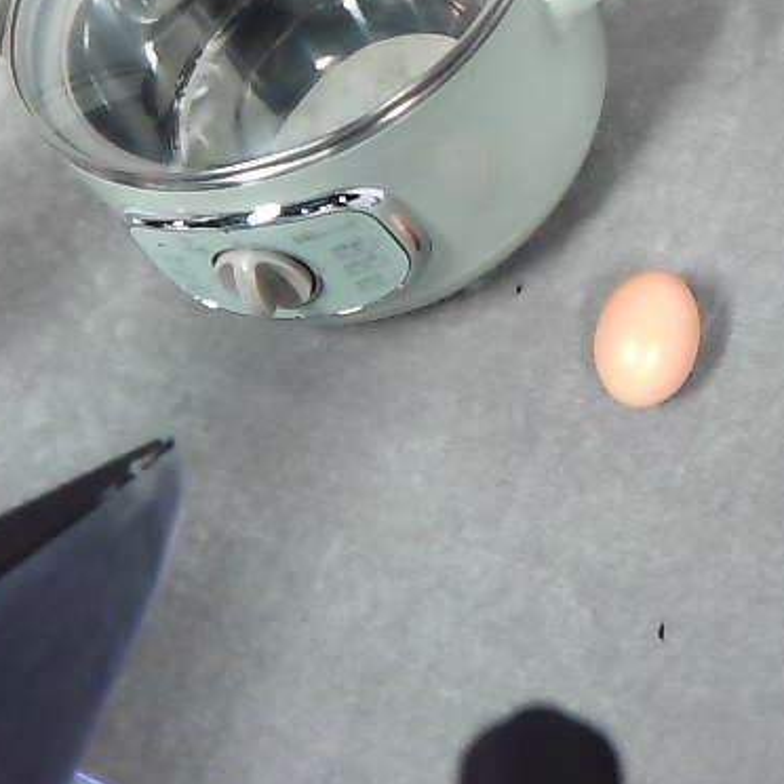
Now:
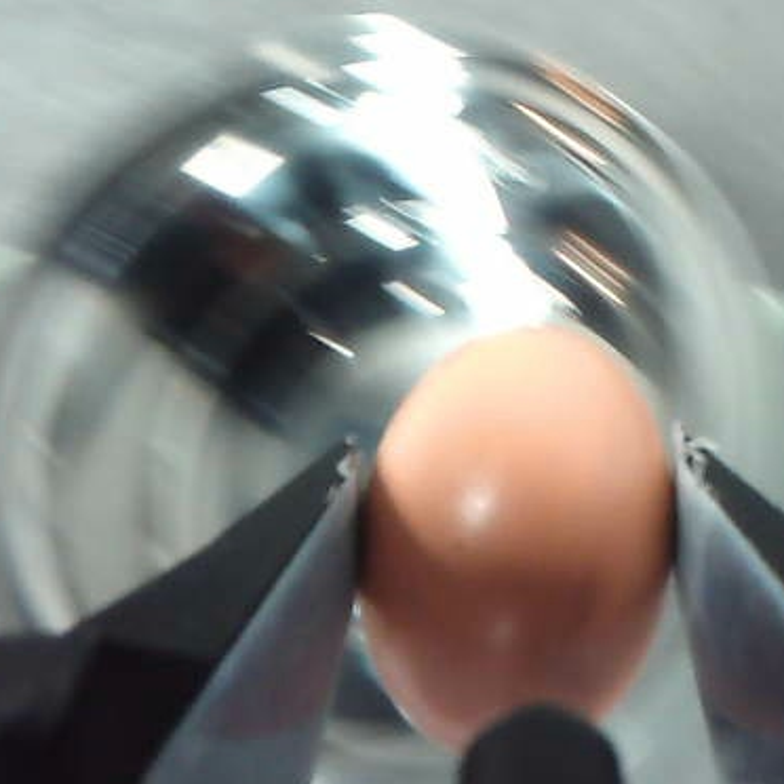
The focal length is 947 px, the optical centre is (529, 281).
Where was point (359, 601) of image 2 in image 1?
on the gripper
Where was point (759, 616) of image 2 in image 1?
on the gripper
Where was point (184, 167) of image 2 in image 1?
out of view
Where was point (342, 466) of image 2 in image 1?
on the gripper
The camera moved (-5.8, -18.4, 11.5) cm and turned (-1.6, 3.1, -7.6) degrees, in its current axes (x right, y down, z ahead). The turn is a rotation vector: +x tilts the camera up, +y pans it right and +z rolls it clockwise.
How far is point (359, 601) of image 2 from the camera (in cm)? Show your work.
Same point in image 1: it moves with the camera, so can't triangulate
Depth ≈ 12.4 cm
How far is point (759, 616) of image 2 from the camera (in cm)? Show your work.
Same point in image 1: it moves with the camera, so can't triangulate
Depth ≈ 9.5 cm
